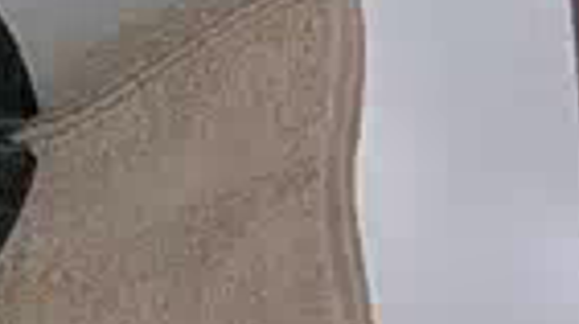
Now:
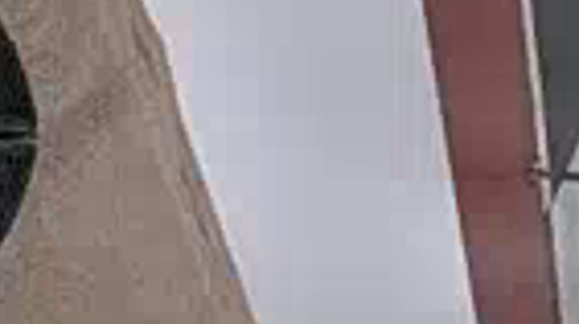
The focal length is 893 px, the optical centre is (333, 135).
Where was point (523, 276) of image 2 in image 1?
out of view
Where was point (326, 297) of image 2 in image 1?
out of view
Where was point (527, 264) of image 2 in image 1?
out of view
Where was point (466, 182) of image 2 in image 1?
out of view
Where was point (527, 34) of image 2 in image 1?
out of view
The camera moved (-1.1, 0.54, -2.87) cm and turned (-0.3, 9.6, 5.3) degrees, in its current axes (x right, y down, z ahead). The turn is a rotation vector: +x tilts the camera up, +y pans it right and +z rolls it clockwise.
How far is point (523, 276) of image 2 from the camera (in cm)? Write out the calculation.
In image 1: out of view, so can't triangulate
Depth by eye: about 374.8 cm
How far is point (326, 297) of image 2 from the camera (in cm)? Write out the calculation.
In image 1: out of view, so can't triangulate
Depth by eye: about 46.5 cm
